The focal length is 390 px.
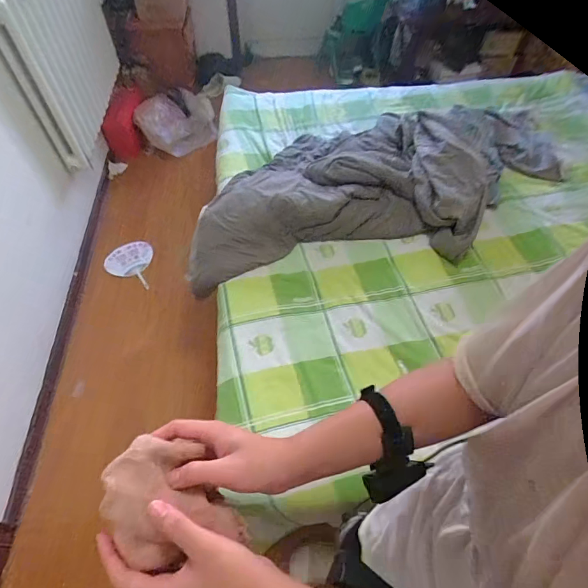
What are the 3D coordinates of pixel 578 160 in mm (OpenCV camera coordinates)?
(1101, -517, 1525)

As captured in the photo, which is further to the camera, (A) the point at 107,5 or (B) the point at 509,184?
(A) the point at 107,5

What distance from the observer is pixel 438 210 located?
1.36 meters

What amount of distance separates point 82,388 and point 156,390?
32.6cm

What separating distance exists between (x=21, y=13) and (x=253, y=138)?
0.89m

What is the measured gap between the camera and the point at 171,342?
199.6 cm

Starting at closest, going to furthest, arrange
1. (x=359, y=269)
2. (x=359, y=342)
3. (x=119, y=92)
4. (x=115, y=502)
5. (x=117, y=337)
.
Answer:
(x=115, y=502) < (x=359, y=342) < (x=359, y=269) < (x=117, y=337) < (x=119, y=92)

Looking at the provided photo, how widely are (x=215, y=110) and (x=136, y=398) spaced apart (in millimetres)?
1852

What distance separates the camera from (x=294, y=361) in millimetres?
1146

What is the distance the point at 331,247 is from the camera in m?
1.41

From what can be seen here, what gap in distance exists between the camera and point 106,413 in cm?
160.8

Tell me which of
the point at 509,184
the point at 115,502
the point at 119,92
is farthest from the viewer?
the point at 119,92

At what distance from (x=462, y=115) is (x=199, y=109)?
173.5 centimetres

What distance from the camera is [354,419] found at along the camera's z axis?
43.2cm

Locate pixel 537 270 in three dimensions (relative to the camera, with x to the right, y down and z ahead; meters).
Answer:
(0.799, -0.076, 1.292)

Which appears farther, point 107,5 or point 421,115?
point 107,5

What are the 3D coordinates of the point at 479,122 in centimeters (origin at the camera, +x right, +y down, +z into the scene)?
(70.7, -65.6, 150.5)

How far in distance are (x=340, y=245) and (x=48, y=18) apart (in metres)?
1.34

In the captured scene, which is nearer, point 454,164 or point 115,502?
point 115,502

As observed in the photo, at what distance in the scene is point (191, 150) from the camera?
267.4 centimetres

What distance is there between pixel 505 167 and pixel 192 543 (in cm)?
162.0

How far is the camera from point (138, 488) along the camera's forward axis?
14.38 inches

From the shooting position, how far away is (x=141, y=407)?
171.0 cm
